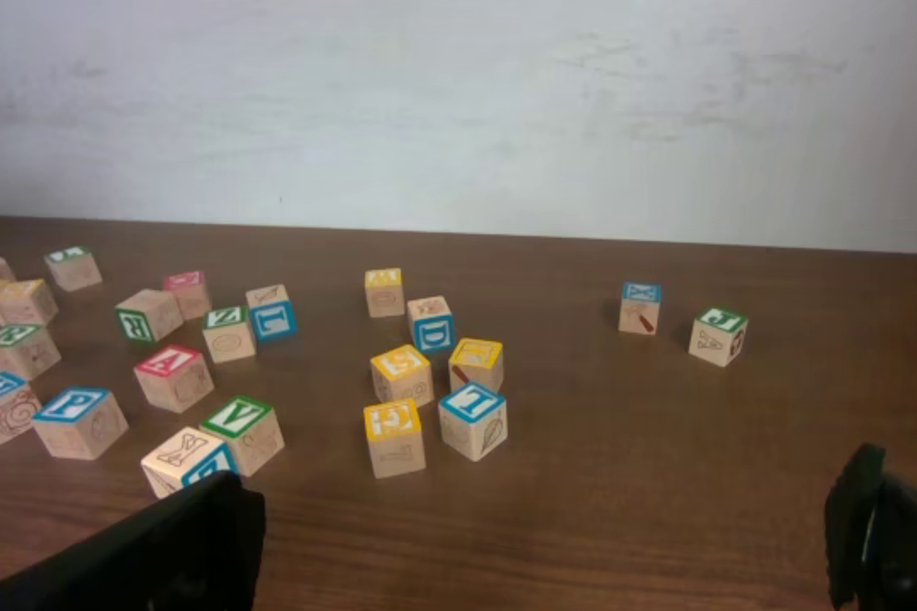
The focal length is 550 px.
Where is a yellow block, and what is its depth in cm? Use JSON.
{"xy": [391, 418], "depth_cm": 32.1}
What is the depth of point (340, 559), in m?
0.276
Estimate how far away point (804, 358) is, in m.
0.425
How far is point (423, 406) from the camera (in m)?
0.375
